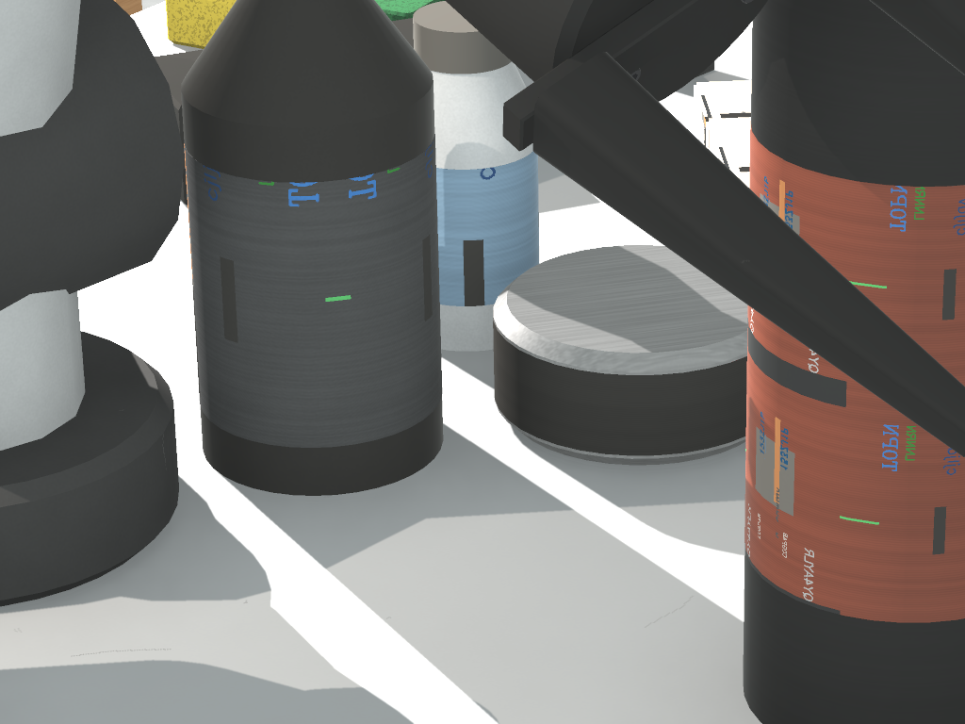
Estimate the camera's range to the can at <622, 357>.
94.8 cm
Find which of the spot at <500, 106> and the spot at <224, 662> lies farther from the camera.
The spot at <500, 106>
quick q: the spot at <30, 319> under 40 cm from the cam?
No
